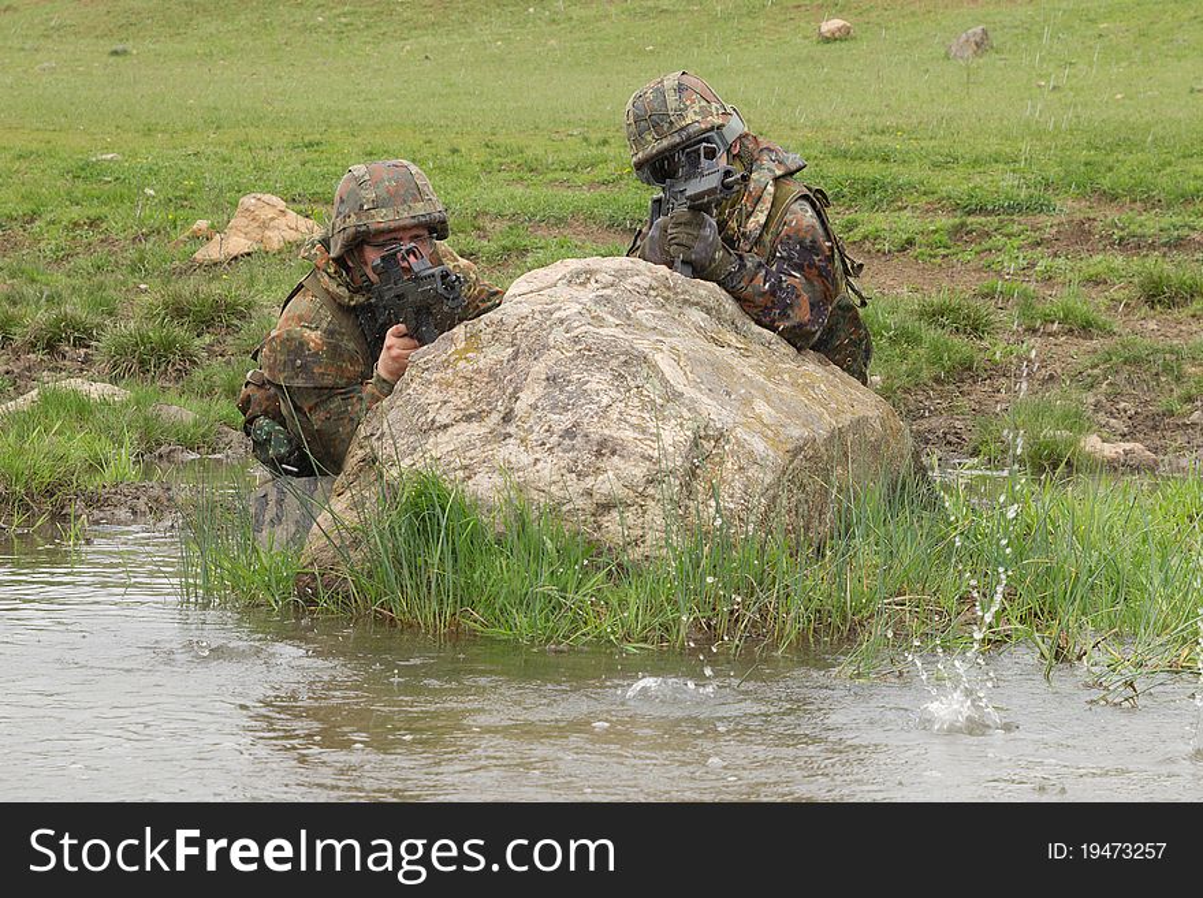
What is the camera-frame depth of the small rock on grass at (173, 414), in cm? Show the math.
Edge pixels: (150, 410), (196, 418)
Real span parallel to the image plane ≈ 29.5 cm
Apparent span = √((196 − 150)² + (418 − 410)²) = 47 px
Focal length ≈ 1640 px
Distance = focal length × real span / apparent span = 1640 × 29.5 / 47 = 1029.4 cm
